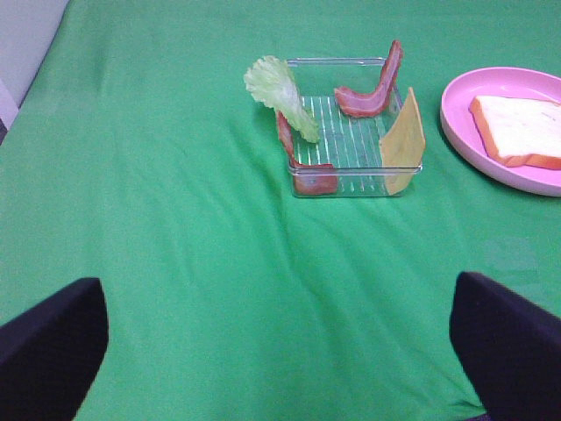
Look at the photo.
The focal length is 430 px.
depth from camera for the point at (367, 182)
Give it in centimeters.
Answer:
Roughly 44.5 cm.
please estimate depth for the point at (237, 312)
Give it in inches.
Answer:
Roughly 14.8 in.
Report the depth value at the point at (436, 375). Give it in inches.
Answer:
Roughly 13.6 in.
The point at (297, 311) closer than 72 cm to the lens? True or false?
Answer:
True.
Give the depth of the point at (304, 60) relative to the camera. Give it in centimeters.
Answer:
Roughly 54.7 cm.
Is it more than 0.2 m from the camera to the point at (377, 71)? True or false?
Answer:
True.
